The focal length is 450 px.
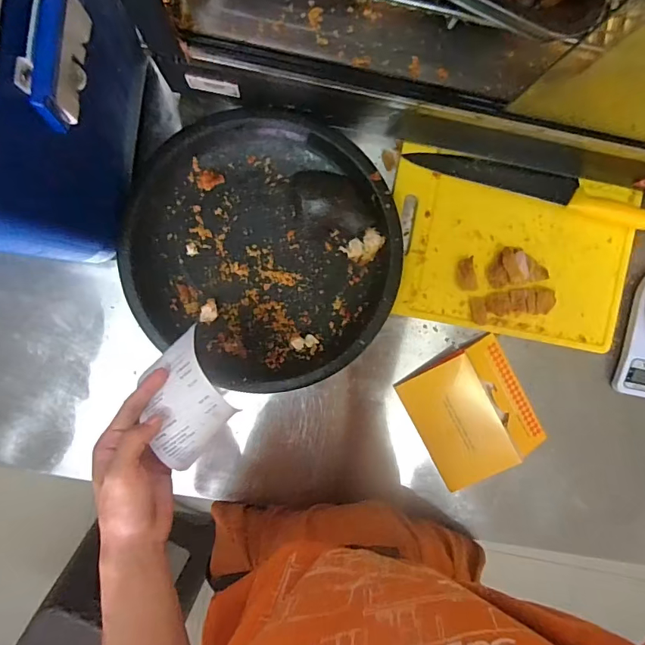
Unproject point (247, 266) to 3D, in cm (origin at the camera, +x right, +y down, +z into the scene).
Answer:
(-10.0, -7.4, 59.1)

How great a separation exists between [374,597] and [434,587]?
45mm

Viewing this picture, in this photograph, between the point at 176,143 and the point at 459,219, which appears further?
the point at 459,219

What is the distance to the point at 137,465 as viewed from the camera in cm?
36.1

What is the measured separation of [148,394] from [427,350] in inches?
15.27

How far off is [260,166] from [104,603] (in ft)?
1.600

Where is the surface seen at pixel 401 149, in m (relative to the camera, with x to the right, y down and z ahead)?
(0.109, -0.239, 0.614)

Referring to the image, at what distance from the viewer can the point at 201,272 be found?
22.92 inches

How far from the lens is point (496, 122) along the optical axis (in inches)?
19.33

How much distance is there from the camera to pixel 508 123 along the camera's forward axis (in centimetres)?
49.2

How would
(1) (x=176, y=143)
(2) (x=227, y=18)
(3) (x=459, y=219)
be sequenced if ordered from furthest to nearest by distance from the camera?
(3) (x=459, y=219), (1) (x=176, y=143), (2) (x=227, y=18)

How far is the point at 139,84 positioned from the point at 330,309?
1.210 ft

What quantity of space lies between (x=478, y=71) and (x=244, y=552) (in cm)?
60.5

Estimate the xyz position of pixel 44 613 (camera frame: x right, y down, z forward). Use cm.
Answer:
(-56.8, 59.4, 90.9)

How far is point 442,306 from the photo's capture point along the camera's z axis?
2.049 feet

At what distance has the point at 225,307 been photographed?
58.7cm

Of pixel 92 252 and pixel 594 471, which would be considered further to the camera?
pixel 594 471

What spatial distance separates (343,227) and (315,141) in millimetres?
119

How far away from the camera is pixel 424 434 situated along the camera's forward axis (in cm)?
63.4

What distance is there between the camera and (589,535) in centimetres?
62.5

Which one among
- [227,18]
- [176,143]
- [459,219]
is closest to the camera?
[227,18]

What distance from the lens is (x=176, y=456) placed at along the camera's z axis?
0.403m

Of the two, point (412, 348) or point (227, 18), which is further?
point (412, 348)
